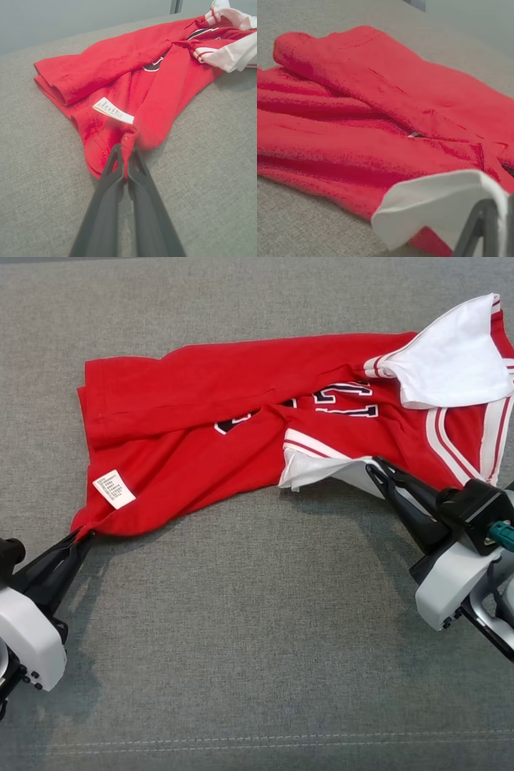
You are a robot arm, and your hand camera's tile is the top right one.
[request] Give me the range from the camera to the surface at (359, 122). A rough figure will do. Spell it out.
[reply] two hundred sixty-nine millimetres
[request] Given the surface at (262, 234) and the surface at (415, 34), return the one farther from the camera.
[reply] the surface at (415, 34)
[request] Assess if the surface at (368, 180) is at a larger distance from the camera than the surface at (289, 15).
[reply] no
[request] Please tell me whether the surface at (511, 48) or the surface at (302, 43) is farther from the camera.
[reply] the surface at (511, 48)
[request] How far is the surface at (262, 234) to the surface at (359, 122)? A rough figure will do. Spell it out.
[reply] eighty-six millimetres
